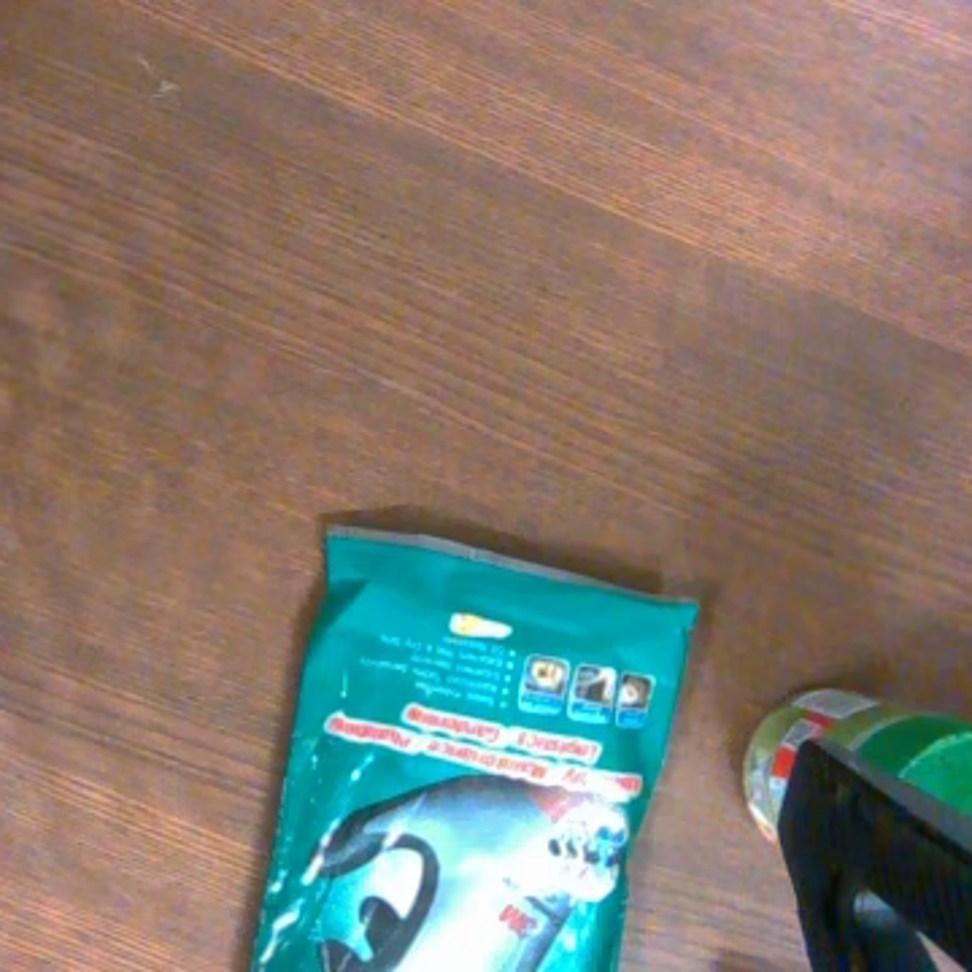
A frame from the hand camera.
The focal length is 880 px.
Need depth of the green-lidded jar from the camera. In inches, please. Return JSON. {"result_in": 10.1}
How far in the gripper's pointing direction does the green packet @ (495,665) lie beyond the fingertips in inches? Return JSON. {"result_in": 7.2}
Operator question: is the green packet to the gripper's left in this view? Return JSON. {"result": false}
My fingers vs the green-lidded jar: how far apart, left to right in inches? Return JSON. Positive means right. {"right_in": 7.1}
